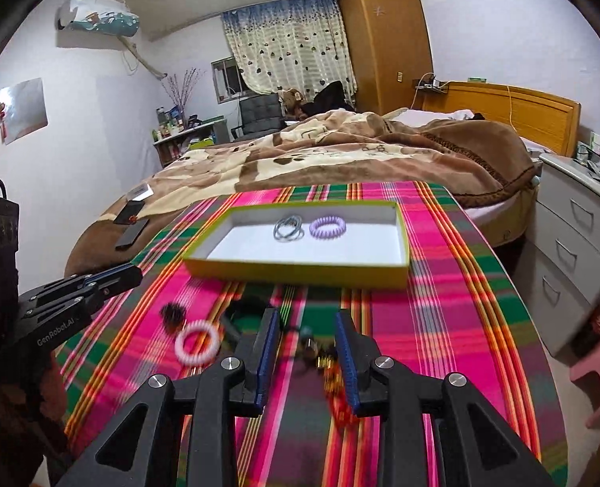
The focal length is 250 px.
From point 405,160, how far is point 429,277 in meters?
0.670

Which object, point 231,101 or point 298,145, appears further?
point 231,101

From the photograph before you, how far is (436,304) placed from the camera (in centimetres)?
21.5

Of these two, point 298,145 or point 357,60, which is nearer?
point 298,145

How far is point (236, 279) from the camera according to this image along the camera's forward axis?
297 mm

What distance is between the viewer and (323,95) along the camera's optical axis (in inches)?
90.18

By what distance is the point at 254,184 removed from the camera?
30.38 inches

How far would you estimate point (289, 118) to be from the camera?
236.0cm

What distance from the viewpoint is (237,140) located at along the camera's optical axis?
2.191 m

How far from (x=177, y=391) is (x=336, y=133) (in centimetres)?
124.9

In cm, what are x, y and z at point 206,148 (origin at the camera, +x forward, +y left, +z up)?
(163.0, 69.2, 70.8)

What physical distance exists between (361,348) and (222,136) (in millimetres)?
2711

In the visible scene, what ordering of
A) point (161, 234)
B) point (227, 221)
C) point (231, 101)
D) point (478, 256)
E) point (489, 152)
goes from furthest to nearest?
1. point (231, 101)
2. point (489, 152)
3. point (161, 234)
4. point (227, 221)
5. point (478, 256)

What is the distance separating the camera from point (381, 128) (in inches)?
48.99

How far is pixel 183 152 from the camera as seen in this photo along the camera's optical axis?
7.546 feet

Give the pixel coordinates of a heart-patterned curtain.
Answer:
(291, 48)

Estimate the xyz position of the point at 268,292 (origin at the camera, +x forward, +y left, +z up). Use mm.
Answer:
(272, 36, -55)

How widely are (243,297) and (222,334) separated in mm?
54
